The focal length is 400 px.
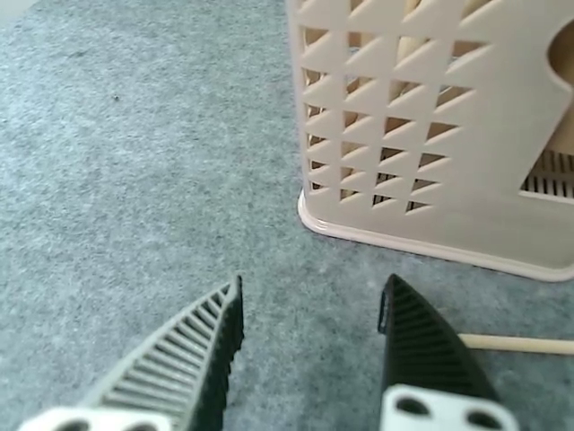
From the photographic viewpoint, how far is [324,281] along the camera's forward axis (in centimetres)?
18.6

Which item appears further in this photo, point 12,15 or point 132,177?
point 12,15

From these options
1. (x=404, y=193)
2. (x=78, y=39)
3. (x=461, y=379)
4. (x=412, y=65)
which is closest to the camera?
(x=461, y=379)

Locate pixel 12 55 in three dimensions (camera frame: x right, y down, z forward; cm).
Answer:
(-20.9, -12.5, 30.9)

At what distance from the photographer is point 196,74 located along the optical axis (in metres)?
0.276

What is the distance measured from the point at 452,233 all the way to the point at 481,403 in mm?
109

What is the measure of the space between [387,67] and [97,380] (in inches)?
6.58

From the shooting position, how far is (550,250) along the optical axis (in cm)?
16.6

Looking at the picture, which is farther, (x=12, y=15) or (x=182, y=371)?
(x=12, y=15)

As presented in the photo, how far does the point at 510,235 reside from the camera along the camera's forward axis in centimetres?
16.6

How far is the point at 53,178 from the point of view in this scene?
0.238 metres

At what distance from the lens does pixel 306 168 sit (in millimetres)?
175

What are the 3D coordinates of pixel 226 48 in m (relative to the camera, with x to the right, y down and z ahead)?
(-0.042, -0.121, 0.289)

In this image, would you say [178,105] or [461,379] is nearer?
[461,379]

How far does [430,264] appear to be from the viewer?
185 millimetres

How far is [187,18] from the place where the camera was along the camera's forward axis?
1.021ft

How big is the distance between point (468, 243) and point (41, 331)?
0.649 ft

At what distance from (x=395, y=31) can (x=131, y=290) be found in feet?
0.517

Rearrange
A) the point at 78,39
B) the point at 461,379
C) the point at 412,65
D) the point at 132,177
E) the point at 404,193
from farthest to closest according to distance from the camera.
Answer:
the point at 78,39 > the point at 132,177 > the point at 404,193 > the point at 412,65 > the point at 461,379

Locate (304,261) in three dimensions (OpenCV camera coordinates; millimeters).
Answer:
(9, 20, 192)

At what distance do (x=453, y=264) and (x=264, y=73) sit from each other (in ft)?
0.561

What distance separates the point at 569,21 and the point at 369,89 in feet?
0.180

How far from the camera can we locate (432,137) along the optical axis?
0.141 meters
